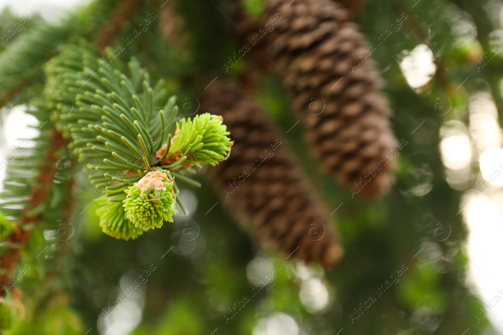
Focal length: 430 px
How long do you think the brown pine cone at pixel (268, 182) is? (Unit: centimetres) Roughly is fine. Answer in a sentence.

I make the brown pine cone at pixel (268, 182) about 12 centimetres.

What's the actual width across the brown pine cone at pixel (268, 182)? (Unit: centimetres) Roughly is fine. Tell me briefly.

Best guess: 4 centimetres.

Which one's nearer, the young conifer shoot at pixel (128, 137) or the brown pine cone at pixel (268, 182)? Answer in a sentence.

The young conifer shoot is in front.

